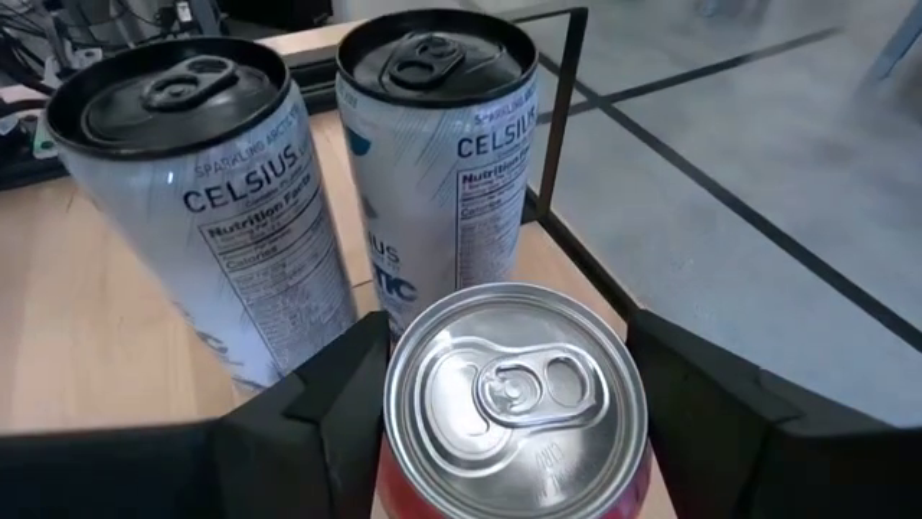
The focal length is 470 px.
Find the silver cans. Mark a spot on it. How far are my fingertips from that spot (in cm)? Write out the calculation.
Where the fingertips would meet: pixel (506, 340), depth ≈ 10.9 cm
Silver cans: pixel (229, 216), depth ≈ 11.3 cm
Forward = object depth - fingertip depth = 11.3 - 10.9 = 0.4 cm
Right of the fingertips ≈ -6.7 cm
Down from the fingertips ≈ -2.9 cm
Straight-line distance = √(forward² + right² + down²) = √(0.4² + (-6.7)² + (-2.9)²) = 7.3 cm
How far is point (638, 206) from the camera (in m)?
1.654
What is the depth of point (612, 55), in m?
2.451
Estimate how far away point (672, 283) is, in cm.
142.0
